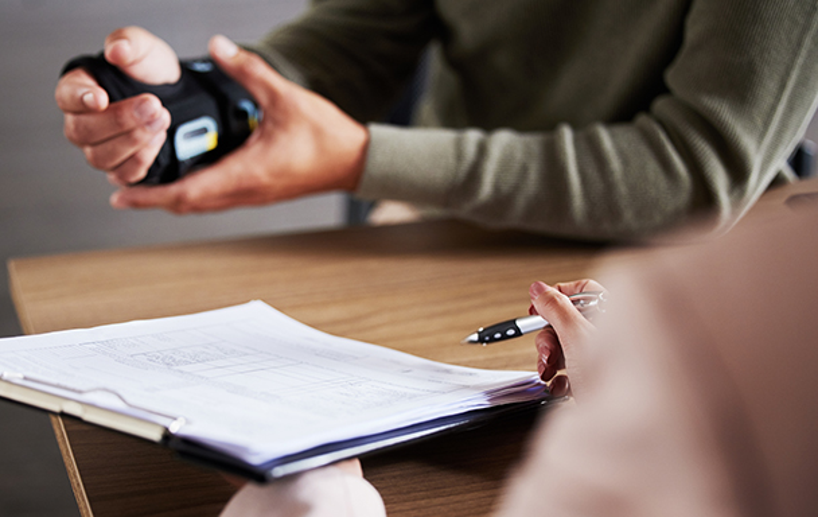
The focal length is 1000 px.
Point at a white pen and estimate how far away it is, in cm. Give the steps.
Location: (534, 321)
Opposite edges: (463, 342), (604, 298)
Size in pixels = sqrt((604 - 463)^2 + (342 - 298)^2) = 148 px
Actual size ≈ 11.5 cm
Depth = focal length * actual size / size in pixels = 1000 * 11.5 / 148 = 77.7 cm
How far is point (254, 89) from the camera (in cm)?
109.3
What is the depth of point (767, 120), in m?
1.032
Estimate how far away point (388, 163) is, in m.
1.097
